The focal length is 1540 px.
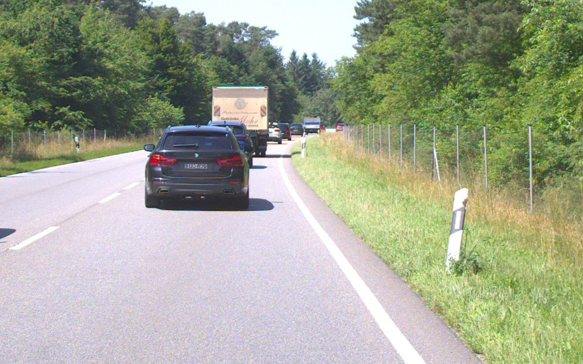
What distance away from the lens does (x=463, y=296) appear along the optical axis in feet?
40.9

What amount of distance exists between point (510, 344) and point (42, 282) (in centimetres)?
579

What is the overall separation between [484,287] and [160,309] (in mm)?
2735

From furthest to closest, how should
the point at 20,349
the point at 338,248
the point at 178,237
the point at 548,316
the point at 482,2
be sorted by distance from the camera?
the point at 482,2 → the point at 178,237 → the point at 338,248 → the point at 548,316 → the point at 20,349

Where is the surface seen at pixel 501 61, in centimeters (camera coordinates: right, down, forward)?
(814, -463, 5973)

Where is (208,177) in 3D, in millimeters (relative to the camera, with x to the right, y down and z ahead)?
(-1394, -64, 25855)

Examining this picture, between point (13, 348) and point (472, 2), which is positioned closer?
point (13, 348)

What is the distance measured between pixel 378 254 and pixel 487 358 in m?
7.87

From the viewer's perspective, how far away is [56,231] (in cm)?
2090

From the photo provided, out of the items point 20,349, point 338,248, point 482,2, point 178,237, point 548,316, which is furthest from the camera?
point 482,2

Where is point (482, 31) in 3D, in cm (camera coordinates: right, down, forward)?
(696, -546, 5636)

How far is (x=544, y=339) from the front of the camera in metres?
9.87

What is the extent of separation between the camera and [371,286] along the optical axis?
14.5 m

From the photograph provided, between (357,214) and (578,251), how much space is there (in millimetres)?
8198

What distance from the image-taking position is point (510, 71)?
58616mm

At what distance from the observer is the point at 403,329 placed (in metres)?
11.5

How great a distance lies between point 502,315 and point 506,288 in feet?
5.92

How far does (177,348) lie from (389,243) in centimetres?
850

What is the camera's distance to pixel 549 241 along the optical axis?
60.1ft

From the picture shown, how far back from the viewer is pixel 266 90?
6897 cm

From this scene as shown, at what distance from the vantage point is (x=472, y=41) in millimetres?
56786

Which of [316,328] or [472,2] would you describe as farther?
[472,2]

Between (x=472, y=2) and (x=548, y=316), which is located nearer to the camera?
(x=548, y=316)
